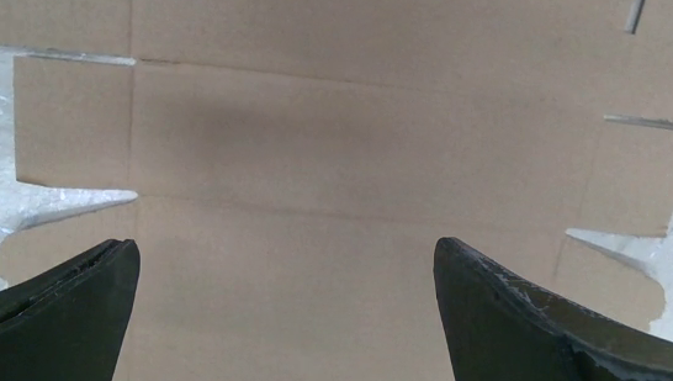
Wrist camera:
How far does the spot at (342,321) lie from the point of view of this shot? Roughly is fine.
approx. 22 centimetres
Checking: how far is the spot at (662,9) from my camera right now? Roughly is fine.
approx. 20 centimetres
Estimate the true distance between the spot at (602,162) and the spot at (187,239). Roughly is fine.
approx. 17 centimetres
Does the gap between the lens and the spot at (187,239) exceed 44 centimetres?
no
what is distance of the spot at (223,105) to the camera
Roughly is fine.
approx. 19 centimetres
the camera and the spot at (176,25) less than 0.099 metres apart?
no
